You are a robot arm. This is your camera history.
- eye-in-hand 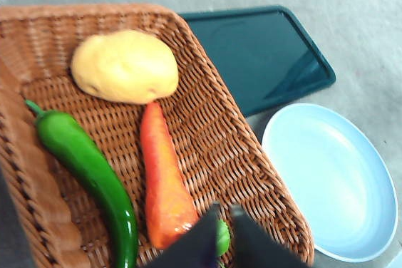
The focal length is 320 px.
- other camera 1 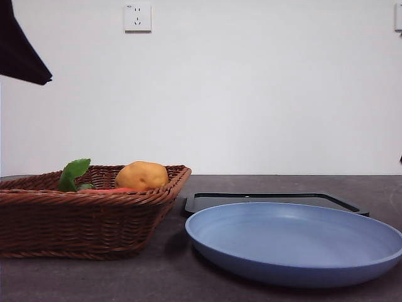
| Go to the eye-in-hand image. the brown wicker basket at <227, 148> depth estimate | 12 inches |
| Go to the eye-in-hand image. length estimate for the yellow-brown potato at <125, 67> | 4 inches |
